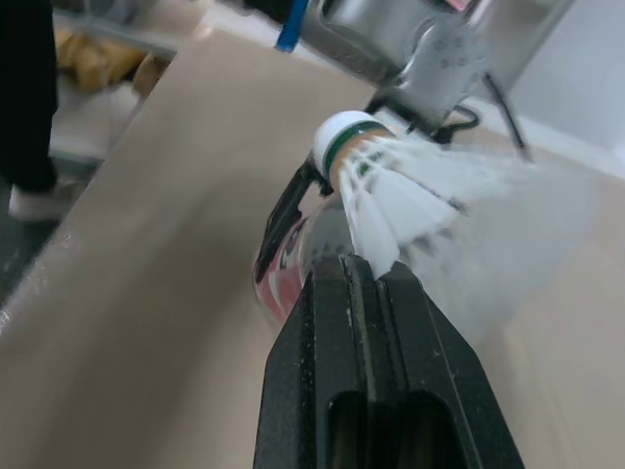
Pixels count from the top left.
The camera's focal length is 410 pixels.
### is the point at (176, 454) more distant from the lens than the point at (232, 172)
no

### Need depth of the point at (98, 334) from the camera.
23.4 cm

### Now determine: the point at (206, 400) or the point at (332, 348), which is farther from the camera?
the point at (206, 400)

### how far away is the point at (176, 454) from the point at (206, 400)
3.0 cm

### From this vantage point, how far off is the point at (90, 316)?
23.9 cm

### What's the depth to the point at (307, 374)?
6.0 cm

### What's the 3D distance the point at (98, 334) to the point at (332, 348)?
21.7 cm

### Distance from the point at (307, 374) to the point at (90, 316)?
22.3 cm

